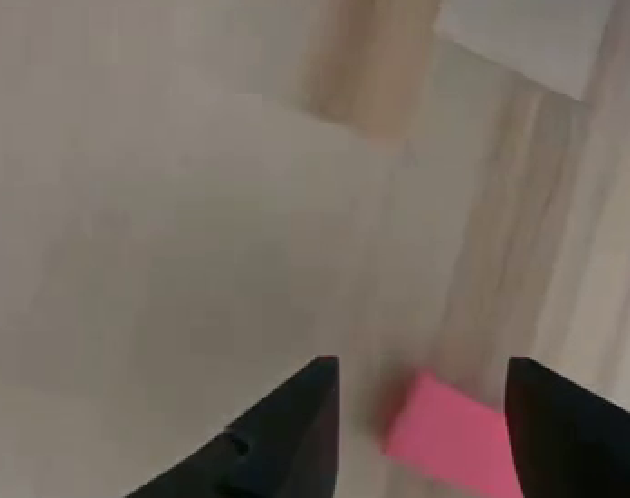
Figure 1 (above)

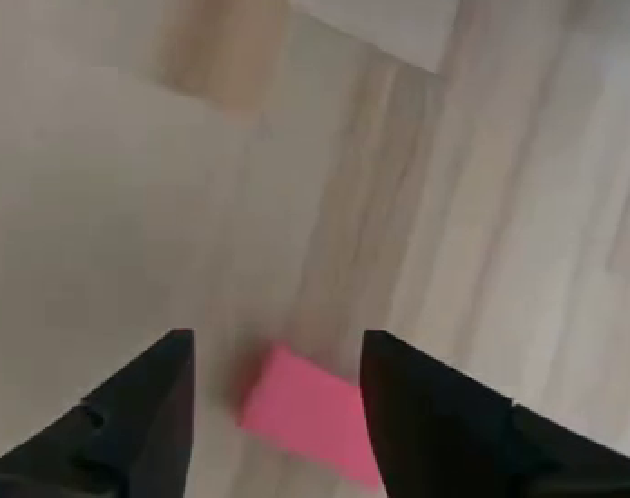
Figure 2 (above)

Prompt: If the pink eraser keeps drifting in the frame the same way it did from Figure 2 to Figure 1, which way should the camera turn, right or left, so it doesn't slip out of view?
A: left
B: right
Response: B

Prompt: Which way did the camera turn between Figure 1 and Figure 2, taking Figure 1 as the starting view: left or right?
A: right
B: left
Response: A

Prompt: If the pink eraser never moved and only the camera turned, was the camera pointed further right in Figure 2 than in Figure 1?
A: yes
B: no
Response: A

